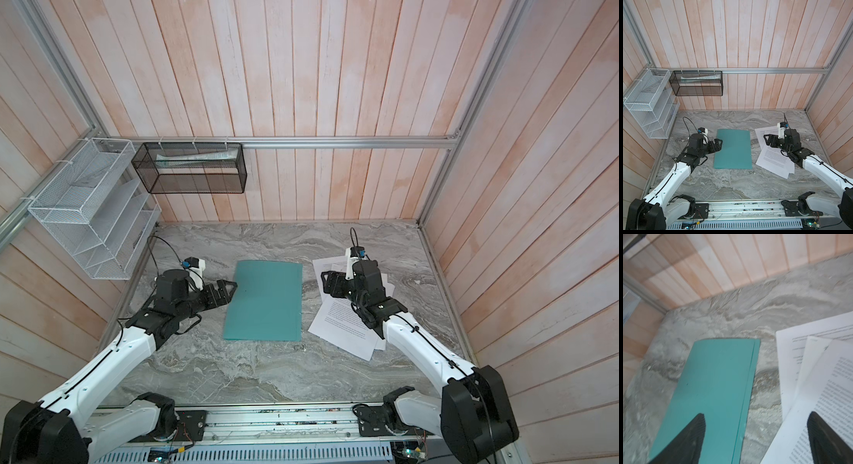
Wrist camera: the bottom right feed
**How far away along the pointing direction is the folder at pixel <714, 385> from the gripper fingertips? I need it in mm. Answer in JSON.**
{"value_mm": 201}

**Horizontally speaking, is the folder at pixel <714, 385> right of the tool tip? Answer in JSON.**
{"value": false}

